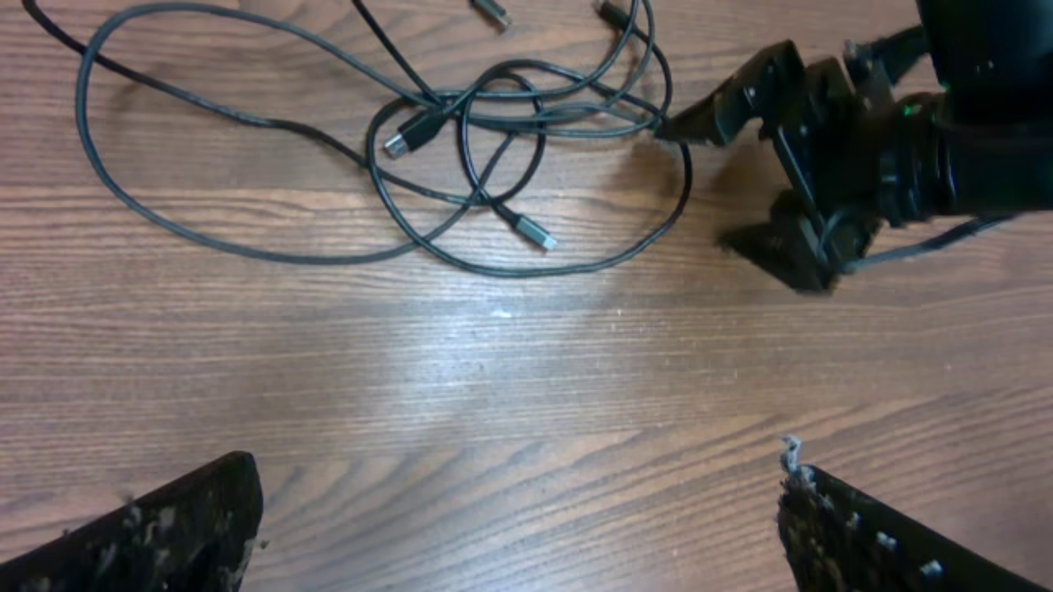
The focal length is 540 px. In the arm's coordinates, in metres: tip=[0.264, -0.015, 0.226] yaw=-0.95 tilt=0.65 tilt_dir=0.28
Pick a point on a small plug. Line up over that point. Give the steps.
Small plug: pixel (418, 130)
Going straight down, the gripper lands at: (428, 407)
Error right in the image ≈ -0.014 m
Error up in the image ≈ 0.172 m
Image right, in the arm's axes = (cos(yaw), sin(yaw)) = (cos(-0.95), sin(-0.95)) = (0.582, -0.813)
Image up, in the arm's axes = (-sin(yaw), cos(yaw)) = (0.813, 0.582)
Move = error right * image right + error up * image up = -0.014 * (0.582, -0.813) + 0.172 * (0.813, 0.582) = (0.132, 0.111) m
Target = tip + move = (0.264, -0.015) + (0.132, 0.111) = (0.396, 0.096) m
Distance to move = sqrt(0.132^2 + 0.111^2) = 0.172 m
Already lined up (within 0.02 m)? 0.172 >= 0.02, so no
